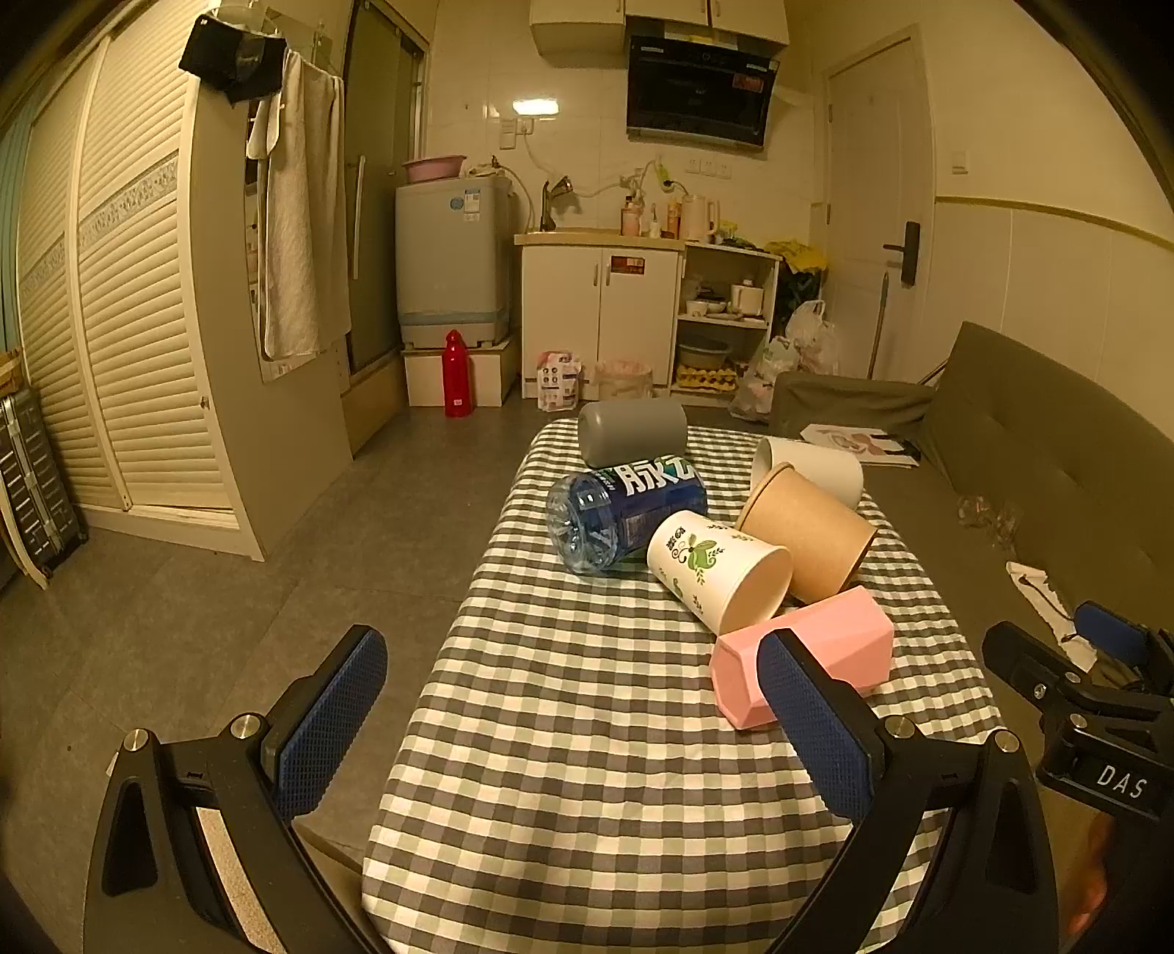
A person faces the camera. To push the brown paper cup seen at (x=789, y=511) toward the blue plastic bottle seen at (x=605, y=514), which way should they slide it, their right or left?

Right

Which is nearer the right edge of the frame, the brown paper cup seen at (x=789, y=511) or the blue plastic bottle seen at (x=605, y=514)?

The brown paper cup

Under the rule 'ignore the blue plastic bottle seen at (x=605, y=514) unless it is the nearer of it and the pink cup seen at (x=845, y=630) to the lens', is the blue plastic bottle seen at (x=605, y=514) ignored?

Yes

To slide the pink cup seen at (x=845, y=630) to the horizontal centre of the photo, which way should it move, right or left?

Left

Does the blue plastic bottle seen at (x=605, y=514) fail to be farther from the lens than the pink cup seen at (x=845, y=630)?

No

